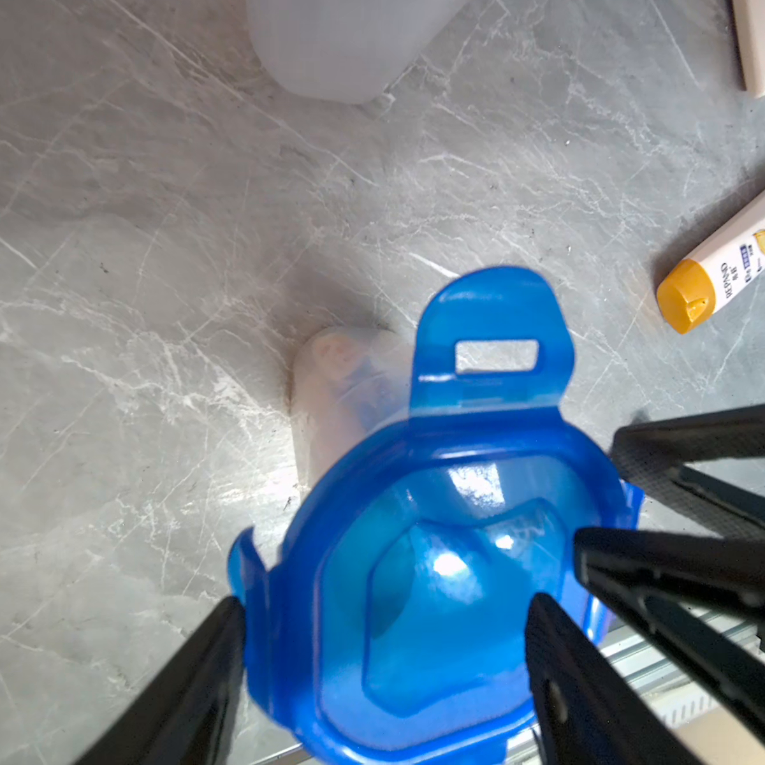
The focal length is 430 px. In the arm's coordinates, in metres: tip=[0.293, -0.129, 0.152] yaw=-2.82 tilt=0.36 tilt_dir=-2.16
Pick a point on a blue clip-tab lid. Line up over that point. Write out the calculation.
Blue clip-tab lid: at (426, 517)
Where the gripper would land: (388, 618)
Error right in the picture ≈ 0.006 m
Error up in the picture ≈ 0.027 m
Picture right, in the arm's axes = (cos(yaw), sin(yaw)) = (cos(-2.82), sin(-2.82)) = (-0.949, -0.316)
Picture up, in the arm's axes = (-sin(yaw), cos(yaw)) = (0.316, -0.949)
Move = error right * picture right + error up * picture up = 0.006 * (-0.949, -0.316) + 0.027 * (0.316, -0.949) = (0.003, -0.028) m
New position = tip + move = (0.293, -0.129) + (0.003, -0.028) = (0.296, -0.157) m
Distance to move = sqrt(0.003^2 + (-0.028)^2) = 0.028 m
Lined up before the move (within 0.02 m)? 0.028 >= 0.02, so no
